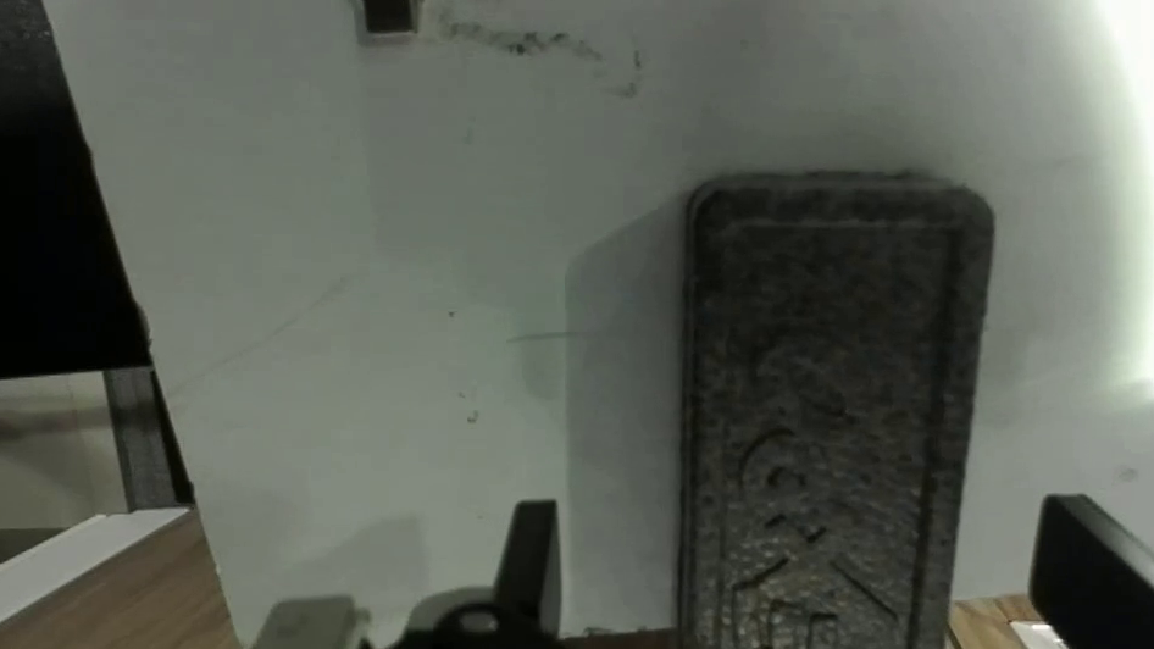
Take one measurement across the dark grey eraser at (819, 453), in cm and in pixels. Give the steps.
True span ≈ 5.5 cm
Edges: (681, 447), (966, 461)
Apparent span = √((966 - 681)² + (461 - 447)²) = 285 px
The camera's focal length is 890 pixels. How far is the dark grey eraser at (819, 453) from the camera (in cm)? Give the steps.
Depth = focal length × true span / apparent span = 890 × 5.5 / 285 = 17.2 cm
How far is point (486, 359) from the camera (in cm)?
19.0
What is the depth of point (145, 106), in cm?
18.2
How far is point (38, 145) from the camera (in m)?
0.24
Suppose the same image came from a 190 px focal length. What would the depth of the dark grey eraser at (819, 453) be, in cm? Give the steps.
Depth = focal length × true span / apparent span = 190 × 5.5 / 285 = 3.7 cm
